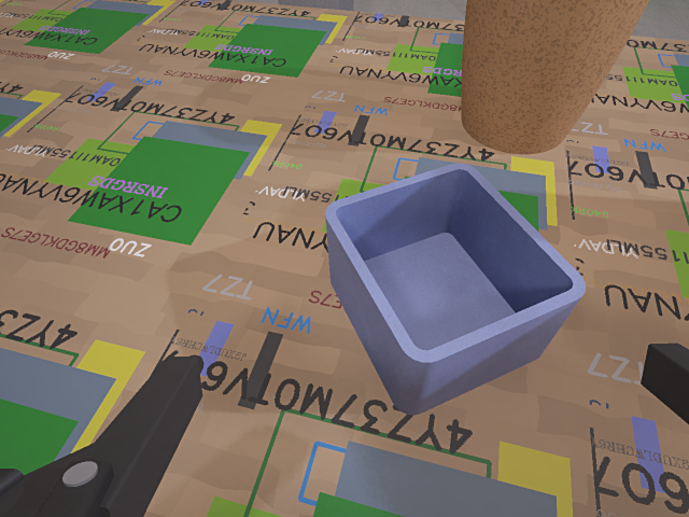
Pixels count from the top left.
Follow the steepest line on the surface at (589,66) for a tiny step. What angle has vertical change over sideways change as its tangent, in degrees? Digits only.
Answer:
85
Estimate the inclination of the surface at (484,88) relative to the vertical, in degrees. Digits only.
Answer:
8
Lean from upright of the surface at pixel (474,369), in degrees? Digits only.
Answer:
0
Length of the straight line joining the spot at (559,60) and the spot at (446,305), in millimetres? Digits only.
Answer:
124
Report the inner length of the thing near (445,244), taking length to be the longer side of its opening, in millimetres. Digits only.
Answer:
66
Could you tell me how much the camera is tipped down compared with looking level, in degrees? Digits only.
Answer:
51
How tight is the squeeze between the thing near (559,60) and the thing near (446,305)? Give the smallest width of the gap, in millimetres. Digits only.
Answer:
66
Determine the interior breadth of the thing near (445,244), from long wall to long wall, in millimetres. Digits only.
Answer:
59
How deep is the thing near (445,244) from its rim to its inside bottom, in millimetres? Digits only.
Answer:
38
